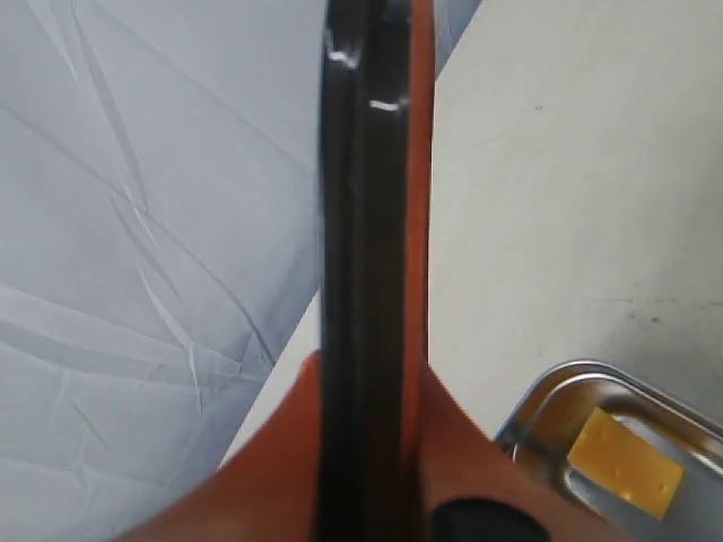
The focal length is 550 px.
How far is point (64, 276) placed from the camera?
20.77 inches

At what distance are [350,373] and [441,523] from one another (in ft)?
0.08

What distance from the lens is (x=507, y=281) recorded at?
0.46 m

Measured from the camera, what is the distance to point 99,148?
523mm

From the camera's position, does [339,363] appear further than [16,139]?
No

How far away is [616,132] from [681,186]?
0.281ft

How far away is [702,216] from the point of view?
383 millimetres

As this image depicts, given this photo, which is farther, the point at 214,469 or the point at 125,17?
the point at 214,469

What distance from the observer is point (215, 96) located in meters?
0.58

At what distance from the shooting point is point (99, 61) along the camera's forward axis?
50.8 centimetres

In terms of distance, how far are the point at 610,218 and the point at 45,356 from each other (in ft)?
1.69

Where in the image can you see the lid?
[367,203]

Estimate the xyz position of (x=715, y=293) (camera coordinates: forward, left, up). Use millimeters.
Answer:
(351, -222, -29)

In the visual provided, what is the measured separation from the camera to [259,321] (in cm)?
66.6

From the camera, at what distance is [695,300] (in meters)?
0.36

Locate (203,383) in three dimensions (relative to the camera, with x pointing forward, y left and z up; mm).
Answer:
(638, 178, -157)

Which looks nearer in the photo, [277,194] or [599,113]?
[599,113]

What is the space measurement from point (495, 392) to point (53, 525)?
46.9 centimetres
